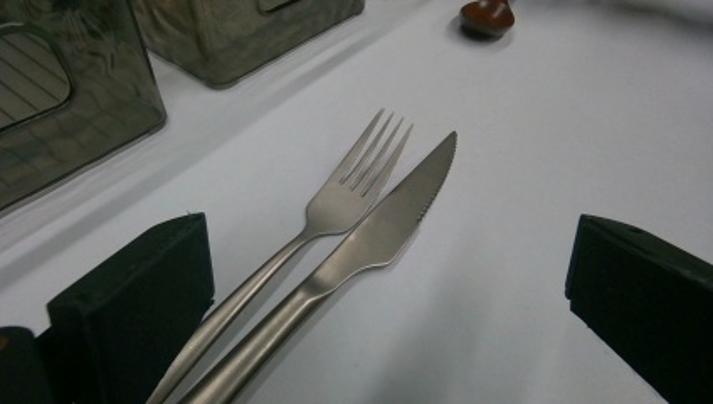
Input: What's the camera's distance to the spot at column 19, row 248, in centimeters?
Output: 13.6 cm
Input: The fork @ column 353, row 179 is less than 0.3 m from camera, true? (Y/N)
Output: Y
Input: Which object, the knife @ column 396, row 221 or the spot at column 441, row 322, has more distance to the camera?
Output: the knife @ column 396, row 221
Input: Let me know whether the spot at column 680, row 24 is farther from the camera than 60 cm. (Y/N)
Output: N
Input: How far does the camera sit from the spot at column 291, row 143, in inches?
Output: 7.4 in
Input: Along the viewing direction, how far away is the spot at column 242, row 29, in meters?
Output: 0.194 m
